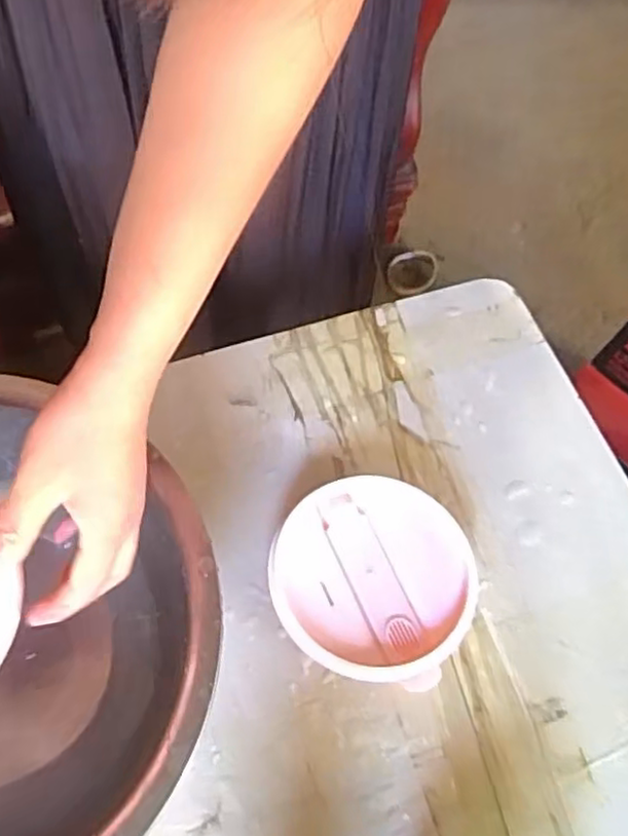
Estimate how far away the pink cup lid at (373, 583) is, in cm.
51.5
